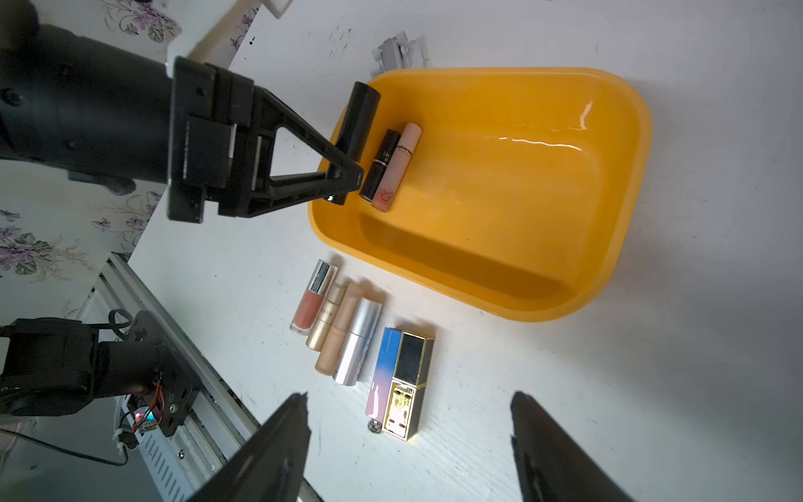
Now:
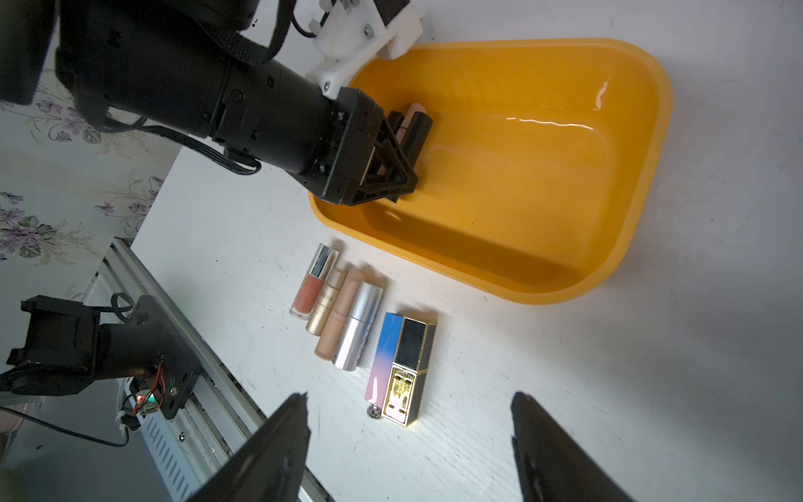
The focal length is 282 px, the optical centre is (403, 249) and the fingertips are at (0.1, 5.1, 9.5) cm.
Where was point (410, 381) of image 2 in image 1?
[409, 396]
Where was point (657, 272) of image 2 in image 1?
[647, 283]
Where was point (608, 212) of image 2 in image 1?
[597, 229]
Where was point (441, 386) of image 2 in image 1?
[440, 400]
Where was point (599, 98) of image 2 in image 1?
[583, 120]
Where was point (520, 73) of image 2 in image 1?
[508, 97]
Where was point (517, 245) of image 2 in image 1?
[512, 261]
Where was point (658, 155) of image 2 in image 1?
[639, 179]
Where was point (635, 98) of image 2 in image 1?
[617, 123]
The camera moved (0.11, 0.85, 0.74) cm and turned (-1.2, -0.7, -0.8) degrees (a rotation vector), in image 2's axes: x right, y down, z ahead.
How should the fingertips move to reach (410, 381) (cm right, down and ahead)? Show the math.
Match in image 1: (409, 396)
Lens distortion: small
Without the rotation = (409, 396) rotated by (1.2, 0.7, 0.8) degrees = (410, 389)
Disparity in y = 389 - 381 = 8 px, too small to triangulate
Estimated depth ~ 21.8 cm
Right of the camera ~ 0.5 cm
Down from the camera ~ 9.6 cm
Offset = (right, down, depth) - fingertips = (0.5, 9.6, 21.8) - (0.1, 5.1, 9.5) = (0.4, 4.5, 12.3) cm
Between the fingers? no
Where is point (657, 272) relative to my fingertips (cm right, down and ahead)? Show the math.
Match in image 1: (647, 283)
Lens distortion: small
Without the rotation = (647, 283) rotated by (1.2, 0.7, 0.8) degrees = (652, 281)
Disparity in y = 281 - 272 = 9 px, too small to triangulate
Estimated depth ~ 18.8 cm
Right of the camera = (x - centre x) * depth / focal length = (657 - 403) * 18.8 / 282 = 16.9 cm
Down from the camera = (y - centre y) * depth / focal length = (272 - 249) * 18.8 / 282 = 1.5 cm
Offset = (right, down, depth) - fingertips = (16.9, 1.5, 18.8) - (0.1, 5.1, 9.5) = (16.8, -3.6, 9.3) cm
Between the fingers? no
